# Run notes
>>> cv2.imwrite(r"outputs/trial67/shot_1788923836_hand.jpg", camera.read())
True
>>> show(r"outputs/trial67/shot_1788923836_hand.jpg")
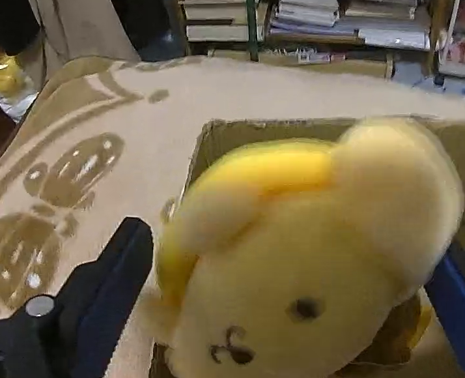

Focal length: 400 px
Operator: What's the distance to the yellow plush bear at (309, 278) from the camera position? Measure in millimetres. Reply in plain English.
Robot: The image puts the yellow plush bear at (309, 278) at a depth of 88 millimetres.
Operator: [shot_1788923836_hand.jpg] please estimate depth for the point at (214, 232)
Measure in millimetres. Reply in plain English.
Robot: The distance from the camera to the point at (214, 232) is 92 millimetres.
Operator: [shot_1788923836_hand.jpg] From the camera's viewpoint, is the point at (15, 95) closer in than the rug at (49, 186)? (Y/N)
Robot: N
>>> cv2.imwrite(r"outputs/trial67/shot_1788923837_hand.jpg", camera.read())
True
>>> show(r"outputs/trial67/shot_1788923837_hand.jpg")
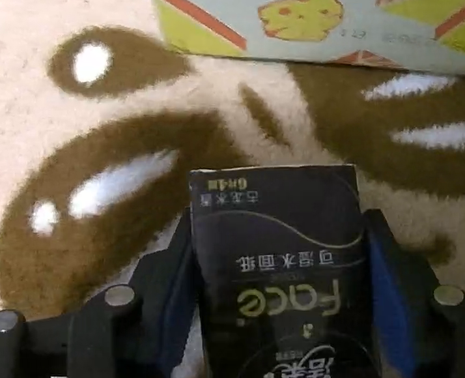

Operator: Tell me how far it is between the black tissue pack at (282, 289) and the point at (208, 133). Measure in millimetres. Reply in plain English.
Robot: As the crow flies, the black tissue pack at (282, 289) to the point at (208, 133) is 67 millimetres.
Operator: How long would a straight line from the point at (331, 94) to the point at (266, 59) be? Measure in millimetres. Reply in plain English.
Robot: In the real scene, the point at (331, 94) and the point at (266, 59) are separated by 28 millimetres, point to point.
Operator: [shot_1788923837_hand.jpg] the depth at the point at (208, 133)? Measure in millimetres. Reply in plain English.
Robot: The scene depth at the point at (208, 133) is 144 millimetres.
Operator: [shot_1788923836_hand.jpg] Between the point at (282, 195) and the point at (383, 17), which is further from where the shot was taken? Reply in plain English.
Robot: Of the point at (383, 17) and the point at (282, 195), the camera is farther from the point at (383, 17).
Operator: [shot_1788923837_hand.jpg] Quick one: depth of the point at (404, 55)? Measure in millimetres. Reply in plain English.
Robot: The point at (404, 55) lies at roughly 132 millimetres from the camera.
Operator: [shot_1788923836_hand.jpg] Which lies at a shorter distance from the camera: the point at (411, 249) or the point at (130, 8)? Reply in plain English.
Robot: Of the point at (411, 249) and the point at (130, 8), the shallower in depth is the point at (411, 249).
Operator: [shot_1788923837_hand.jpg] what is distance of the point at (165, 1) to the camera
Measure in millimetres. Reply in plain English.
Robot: The depth of the point at (165, 1) is 121 millimetres.
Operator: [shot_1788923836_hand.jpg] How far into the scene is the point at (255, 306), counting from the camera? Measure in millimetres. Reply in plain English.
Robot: In camera coordinates, the point at (255, 306) has a depth of 92 millimetres.
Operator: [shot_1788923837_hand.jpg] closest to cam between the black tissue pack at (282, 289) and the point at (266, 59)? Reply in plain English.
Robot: Of the black tissue pack at (282, 289) and the point at (266, 59), the one in front from the camera's view is the black tissue pack at (282, 289).
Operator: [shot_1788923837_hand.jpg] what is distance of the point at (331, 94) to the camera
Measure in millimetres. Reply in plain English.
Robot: The distance from the camera to the point at (331, 94) is 146 millimetres.
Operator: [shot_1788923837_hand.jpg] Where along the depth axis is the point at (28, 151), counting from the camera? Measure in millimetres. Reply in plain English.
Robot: The z-distance from the camera to the point at (28, 151) is 147 millimetres.
